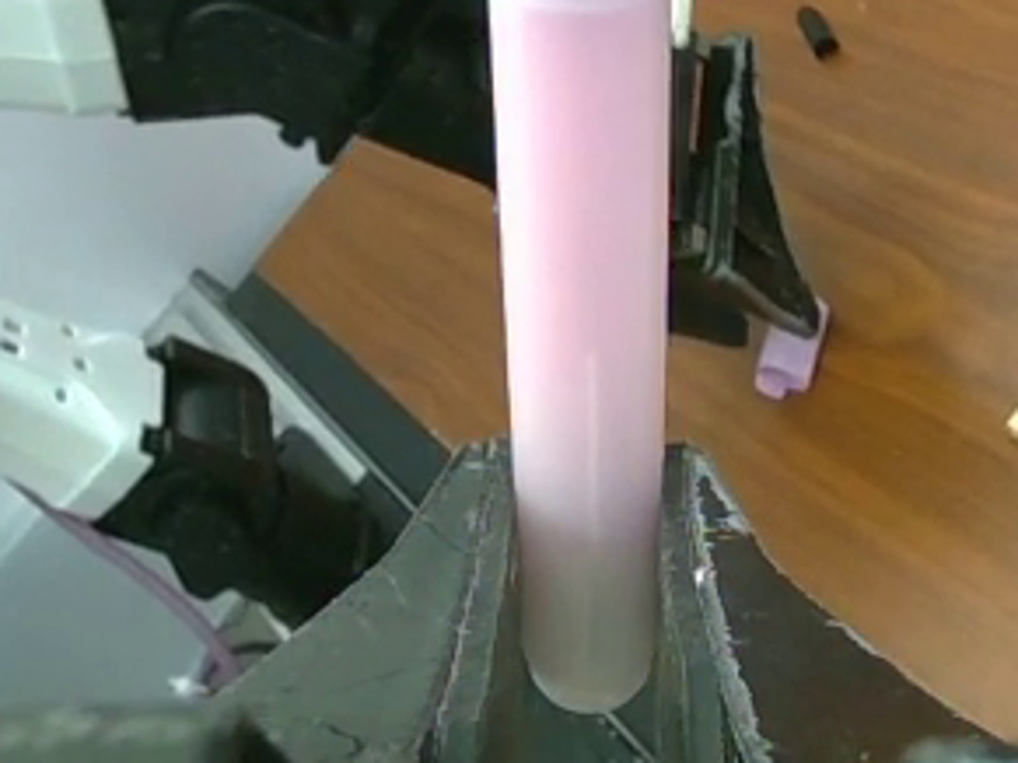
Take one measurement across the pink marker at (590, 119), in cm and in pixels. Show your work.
Real size ≈ 1.3 cm
Endpoints: (498, 119), (666, 119)
Size in the image = 666 − 498 = 168 px
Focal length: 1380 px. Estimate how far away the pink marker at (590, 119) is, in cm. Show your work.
Depth = focal length × real size ÷ size in the image = 1380 × 1.3 ÷ 168 = 10.7 cm
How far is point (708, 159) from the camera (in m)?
0.505
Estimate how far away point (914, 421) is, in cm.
54.1
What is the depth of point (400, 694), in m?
0.082
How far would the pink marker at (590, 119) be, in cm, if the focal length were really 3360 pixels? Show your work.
Depth = focal length × real size ÷ size in the image = 3360 × 1.3 ÷ 168 = 26.0 cm
